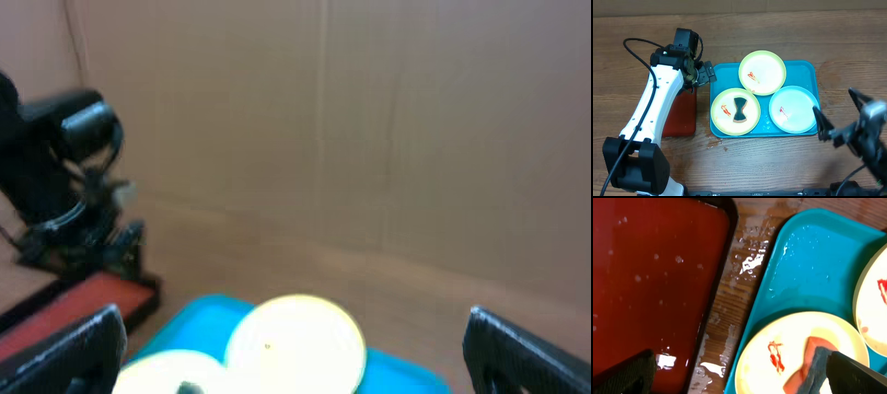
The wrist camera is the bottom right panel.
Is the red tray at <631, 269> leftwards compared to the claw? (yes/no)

yes

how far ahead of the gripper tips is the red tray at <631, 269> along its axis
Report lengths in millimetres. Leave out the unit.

130

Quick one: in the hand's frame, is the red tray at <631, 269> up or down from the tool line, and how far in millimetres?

up 10

